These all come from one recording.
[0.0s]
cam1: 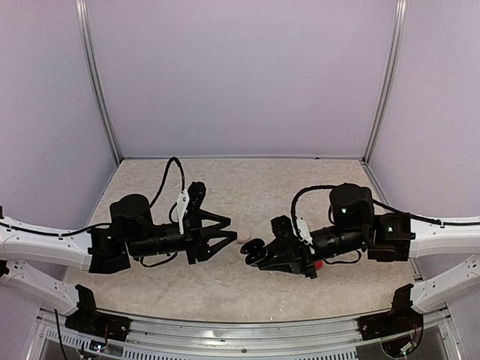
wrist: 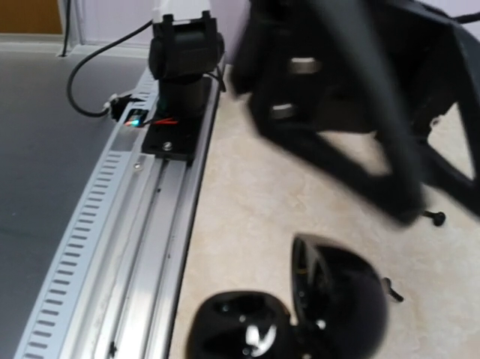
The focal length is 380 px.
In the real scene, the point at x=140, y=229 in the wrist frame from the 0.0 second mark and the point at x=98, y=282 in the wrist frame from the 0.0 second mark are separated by 7.4 centimeters, point to point.
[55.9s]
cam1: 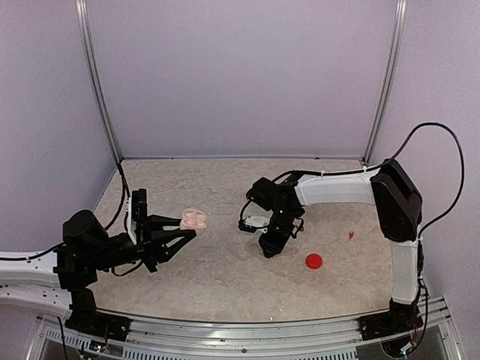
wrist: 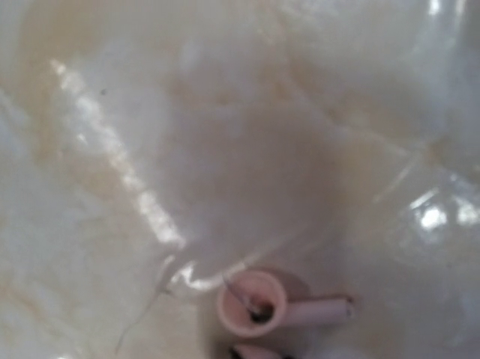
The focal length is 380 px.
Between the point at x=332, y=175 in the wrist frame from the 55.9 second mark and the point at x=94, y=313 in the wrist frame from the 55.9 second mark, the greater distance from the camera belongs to the point at x=94, y=313 in the wrist frame from the 55.9 second mark.
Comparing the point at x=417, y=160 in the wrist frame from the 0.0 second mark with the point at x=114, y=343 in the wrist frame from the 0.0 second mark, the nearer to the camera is the point at x=417, y=160 in the wrist frame from the 0.0 second mark.
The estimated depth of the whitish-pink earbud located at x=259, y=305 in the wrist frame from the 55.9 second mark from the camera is 8.7 centimeters.
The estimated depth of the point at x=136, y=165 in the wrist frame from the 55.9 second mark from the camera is 8.6 centimeters.
